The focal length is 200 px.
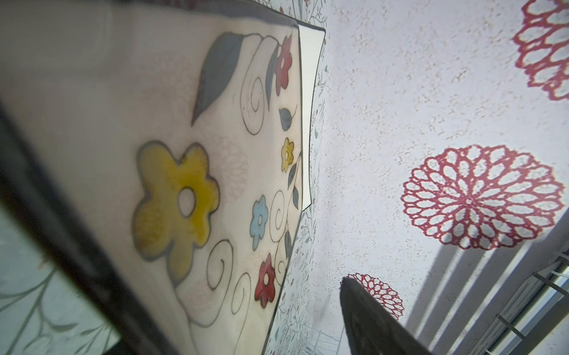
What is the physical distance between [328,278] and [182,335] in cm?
67.0

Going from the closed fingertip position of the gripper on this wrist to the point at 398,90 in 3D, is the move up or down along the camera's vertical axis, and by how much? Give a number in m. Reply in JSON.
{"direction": "up", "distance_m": 0.197}

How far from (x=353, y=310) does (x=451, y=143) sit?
40.7cm

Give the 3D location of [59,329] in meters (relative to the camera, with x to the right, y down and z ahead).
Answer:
(-0.105, 0.073, 0.100)

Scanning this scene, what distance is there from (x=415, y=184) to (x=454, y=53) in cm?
22.0

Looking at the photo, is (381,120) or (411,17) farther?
(381,120)

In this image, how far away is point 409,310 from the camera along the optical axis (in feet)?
1.762

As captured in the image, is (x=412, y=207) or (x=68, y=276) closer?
(x=68, y=276)

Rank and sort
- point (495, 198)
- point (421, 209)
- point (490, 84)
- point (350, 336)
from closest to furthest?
point (350, 336)
point (490, 84)
point (495, 198)
point (421, 209)

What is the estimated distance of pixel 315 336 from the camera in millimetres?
818

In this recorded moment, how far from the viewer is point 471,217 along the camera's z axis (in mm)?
381

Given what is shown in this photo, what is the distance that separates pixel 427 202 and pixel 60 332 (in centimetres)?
53.6

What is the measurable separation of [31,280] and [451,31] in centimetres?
50.2

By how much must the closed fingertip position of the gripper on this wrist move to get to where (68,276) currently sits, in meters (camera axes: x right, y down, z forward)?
(-0.099, -0.004, 0.005)

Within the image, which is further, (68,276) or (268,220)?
(268,220)

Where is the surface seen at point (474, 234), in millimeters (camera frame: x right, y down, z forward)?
(405, 107, 389)

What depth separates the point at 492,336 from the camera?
0.349m

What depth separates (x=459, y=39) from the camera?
299 mm

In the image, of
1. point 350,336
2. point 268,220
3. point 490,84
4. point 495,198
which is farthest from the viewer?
point 495,198

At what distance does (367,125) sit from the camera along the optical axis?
41.1 centimetres

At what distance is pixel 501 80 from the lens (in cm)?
29.5

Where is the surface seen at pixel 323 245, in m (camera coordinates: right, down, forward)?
(0.170, 0.200, 0.607)

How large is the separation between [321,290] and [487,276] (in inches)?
16.96

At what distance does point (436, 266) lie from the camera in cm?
45.4

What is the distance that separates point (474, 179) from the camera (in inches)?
14.01

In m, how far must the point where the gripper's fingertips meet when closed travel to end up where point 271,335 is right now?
0.375

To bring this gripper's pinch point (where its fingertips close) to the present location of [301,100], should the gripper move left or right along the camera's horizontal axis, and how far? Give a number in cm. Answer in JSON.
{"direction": "right", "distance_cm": 3.9}
